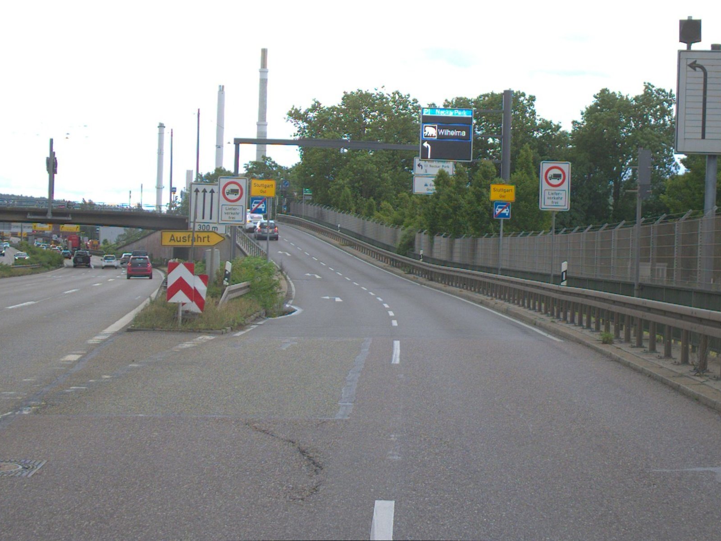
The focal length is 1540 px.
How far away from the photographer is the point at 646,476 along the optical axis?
1088 cm

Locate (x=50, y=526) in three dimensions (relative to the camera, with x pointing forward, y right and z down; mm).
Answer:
(8509, -1708, 1404)

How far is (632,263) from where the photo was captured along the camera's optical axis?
34.1m

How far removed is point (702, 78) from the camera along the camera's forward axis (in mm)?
25312

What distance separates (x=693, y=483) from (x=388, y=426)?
3.63 meters

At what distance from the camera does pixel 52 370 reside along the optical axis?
1981cm

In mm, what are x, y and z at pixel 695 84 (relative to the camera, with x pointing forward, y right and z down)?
(25299, 5475, -3021)

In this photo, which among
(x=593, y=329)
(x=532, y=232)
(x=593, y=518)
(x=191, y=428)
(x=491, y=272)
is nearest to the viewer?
(x=593, y=518)

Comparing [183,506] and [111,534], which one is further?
[183,506]

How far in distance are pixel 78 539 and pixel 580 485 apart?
12.0 ft

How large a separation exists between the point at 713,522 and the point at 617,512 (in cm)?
57

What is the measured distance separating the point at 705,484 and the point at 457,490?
1.83 meters

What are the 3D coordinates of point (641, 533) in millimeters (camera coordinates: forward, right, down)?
(8543, 1552, 1439)

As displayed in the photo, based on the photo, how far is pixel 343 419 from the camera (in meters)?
14.3

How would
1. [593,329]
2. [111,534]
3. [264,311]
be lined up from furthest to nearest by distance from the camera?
[264,311], [593,329], [111,534]

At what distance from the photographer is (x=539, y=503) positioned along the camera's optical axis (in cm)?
962

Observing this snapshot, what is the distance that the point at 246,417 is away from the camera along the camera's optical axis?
14.1 metres

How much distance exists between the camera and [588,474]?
432 inches

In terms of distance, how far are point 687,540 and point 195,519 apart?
274 cm

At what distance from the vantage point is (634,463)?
11.6 metres

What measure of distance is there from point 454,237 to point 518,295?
2917cm

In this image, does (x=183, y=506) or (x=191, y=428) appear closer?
(x=183, y=506)

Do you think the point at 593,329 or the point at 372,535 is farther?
the point at 593,329
